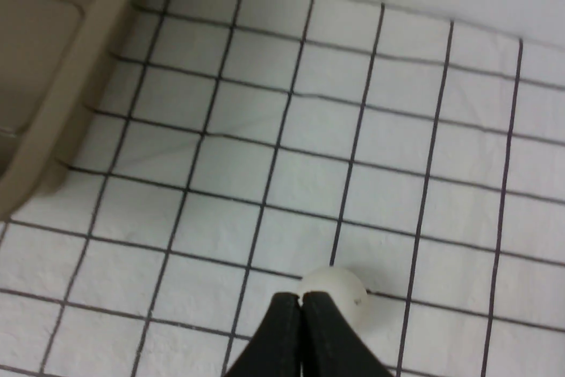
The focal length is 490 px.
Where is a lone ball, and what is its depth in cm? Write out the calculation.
Location: (345, 290)
Edge pixels: (305, 276), (366, 307)
Size in the image = sqrt((366 - 305)**2 + (307 - 276)**2) = 68 px
Real size ~ 3.4 cm
Distance from the camera = focal length * real size / size in the image = 490 * 3.4 / 68 = 24.5 cm
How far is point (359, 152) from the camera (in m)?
0.24
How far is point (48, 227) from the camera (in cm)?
23.7
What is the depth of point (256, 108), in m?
0.24
